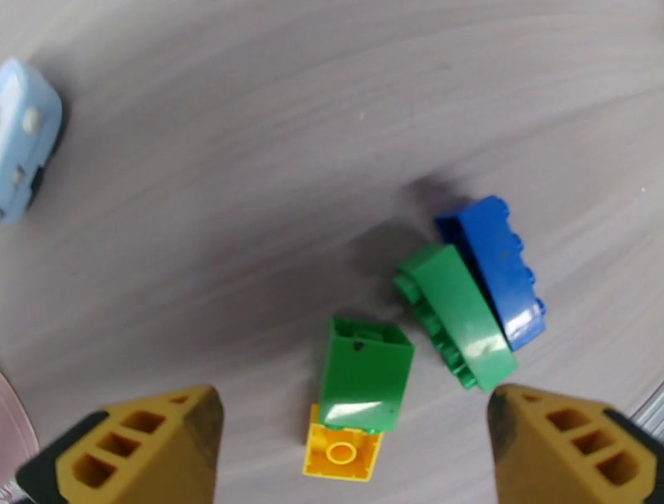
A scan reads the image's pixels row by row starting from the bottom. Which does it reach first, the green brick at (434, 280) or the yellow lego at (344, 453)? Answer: the yellow lego
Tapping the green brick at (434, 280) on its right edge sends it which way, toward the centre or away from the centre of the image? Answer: toward the centre
